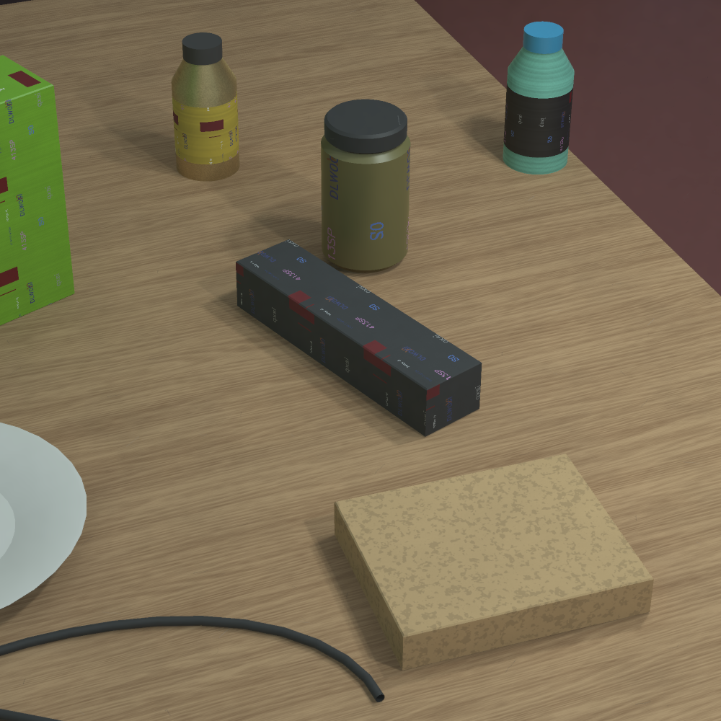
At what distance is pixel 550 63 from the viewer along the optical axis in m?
1.391

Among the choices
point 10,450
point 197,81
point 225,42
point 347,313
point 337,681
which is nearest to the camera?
point 337,681

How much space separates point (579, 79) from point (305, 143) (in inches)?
70.90

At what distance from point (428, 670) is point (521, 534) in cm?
10.2

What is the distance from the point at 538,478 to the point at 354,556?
12.3 centimetres

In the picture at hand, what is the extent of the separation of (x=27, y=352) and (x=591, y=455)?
0.384m

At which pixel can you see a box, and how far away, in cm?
(489,560), 102.1 cm

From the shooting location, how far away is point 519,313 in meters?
1.273

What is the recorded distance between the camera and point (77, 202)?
1.398 metres

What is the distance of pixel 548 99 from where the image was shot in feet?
4.591

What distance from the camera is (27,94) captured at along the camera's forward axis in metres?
1.187

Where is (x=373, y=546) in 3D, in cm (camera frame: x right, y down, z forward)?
(0.7, 10.5, 103.0)

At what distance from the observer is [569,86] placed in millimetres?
1406

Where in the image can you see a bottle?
(205,111)

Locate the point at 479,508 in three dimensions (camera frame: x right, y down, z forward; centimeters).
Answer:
(6.8, 8.5, 105.8)

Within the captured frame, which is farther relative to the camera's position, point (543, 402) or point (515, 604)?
point (543, 402)

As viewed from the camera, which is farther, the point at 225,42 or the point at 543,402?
the point at 225,42

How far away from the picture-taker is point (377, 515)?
105.3 centimetres

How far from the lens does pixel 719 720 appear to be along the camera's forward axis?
37.68 inches
